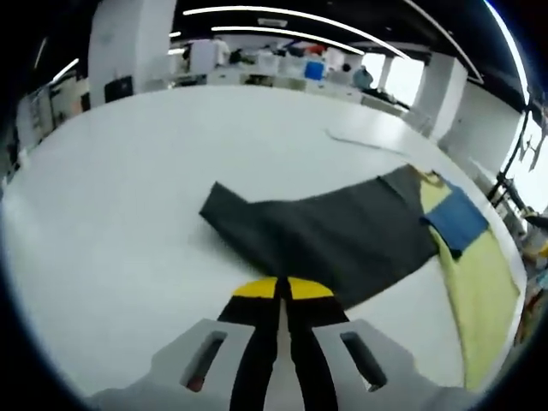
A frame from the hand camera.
Query: Pixel (369, 100) farther than pixel (273, 61) by?
A: 34 cm
B: 19 cm
C: 111 cm
D: 61 cm
Result: D: 61 cm
Query: Tell me how far into the scene pixel (422, 152) sits, measured from the camera.
A: 18 cm
B: 29 cm
C: 46 cm
D: 11 cm
Result: C: 46 cm
Query: How far does the camera sit from pixel (396, 139)?
A: 71 cm
B: 31 cm
C: 108 cm
D: 47 cm
Result: D: 47 cm
Query: What's the depth to pixel (356, 142)?
A: 35 cm
B: 63 cm
Result: A: 35 cm
Query: Of pixel (335, 177) and pixel (386, 147), which one is farther from the camera?
A: pixel (335, 177)
B: pixel (386, 147)
Result: B: pixel (386, 147)
Query: Between pixel (396, 139) and pixel (369, 100), what's the distance?
A: 125 cm
B: 242 cm
C: 470 cm
Result: B: 242 cm
